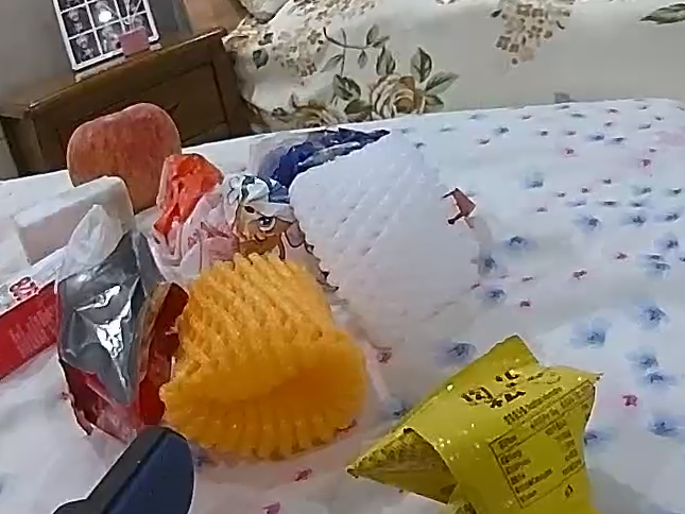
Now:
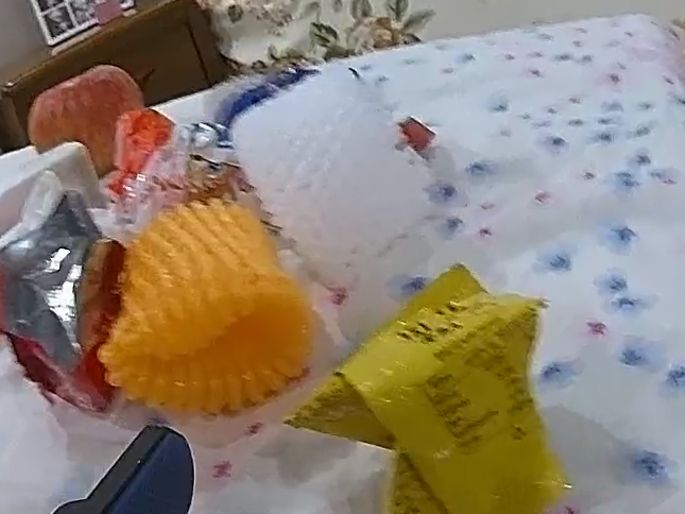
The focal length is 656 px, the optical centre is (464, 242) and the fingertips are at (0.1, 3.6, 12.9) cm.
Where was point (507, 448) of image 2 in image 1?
[557, 504]
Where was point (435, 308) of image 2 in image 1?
[495, 375]
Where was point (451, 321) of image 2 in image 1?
[513, 388]
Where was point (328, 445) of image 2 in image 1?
[377, 494]
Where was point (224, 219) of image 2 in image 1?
[283, 273]
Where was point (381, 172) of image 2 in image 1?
[436, 242]
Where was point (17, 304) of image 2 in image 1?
[67, 334]
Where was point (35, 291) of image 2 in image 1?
[85, 323]
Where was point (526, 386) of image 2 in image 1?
[578, 449]
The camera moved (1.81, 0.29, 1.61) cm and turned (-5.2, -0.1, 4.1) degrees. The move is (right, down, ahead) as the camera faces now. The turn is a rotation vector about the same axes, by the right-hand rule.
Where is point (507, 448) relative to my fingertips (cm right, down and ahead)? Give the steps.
Match in image 1: (557, 504)
Lens distortion: too large to triangulate
Estimated depth ≈ 14.3 cm
Right of the camera = (x − centre x) × depth / focal length = (507 − 464) × 14.3 / 656 = 0.9 cm
Down from the camera = (y − centre y) × depth / focal length = (448 − 242) × 14.3 / 656 = 4.5 cm
From the fingertips = (right, down, depth) − fingertips = (0.9, 4.5, 14.3) − (0.1, 3.6, 12.9) = (0.8, 0.9, 1.4) cm
If I closed now, would that point be between the fingertips? maybe
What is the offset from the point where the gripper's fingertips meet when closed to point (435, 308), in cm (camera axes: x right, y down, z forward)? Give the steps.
Match in image 1: (495, 375)
Lens distortion: small
With the camera's turn undone = (495, 375) rotated by (5.2, 0.1, -4.1) degrees = (503, 311)
Shift in x = 503 − 435 = 68 px
Pixels from centre = 503 − 464 = 39 px
Depth = (focal length × move right − pixels from centre × move ahead) / shift = (656 × 1.81 − 39 × 1.61) / 68 = (1187.36 − 62.79) / 68 = 1124.57 / 68 = 16.5 cm
Right of the camera = (x − centre x) × depth / focal length = (435 − 464) × 16.5 / 656 = -0.7 cm
Down from the camera = (y − centre y) × depth / focal length = (308 − 242) × 16.5 / 656 = 1.7 cm
From the fingertips = (right, down, depth) − fingertips = (-0.7, 1.7, 16.5) − (0.1, 3.6, 12.9) = (-0.8, -1.9, 3.6) cm
If I closed now, would that point be between the fingertips? no
